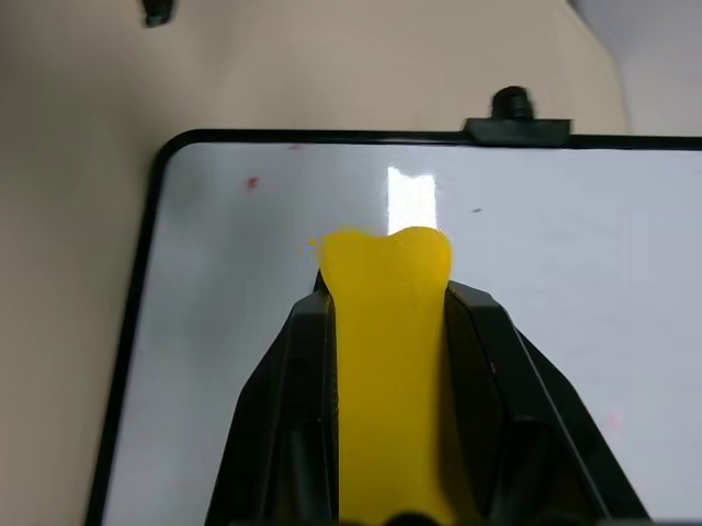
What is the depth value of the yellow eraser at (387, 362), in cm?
It's roughly 8.7 cm from the lens.
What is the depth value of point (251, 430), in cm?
It's roughly 6.2 cm from the lens.
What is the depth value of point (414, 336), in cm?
It's roughly 8.9 cm from the lens.
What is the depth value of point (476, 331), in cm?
It's roughly 7.4 cm from the lens.
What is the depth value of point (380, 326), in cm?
It's roughly 9.1 cm from the lens.
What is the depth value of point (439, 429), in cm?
It's roughly 8.1 cm from the lens.
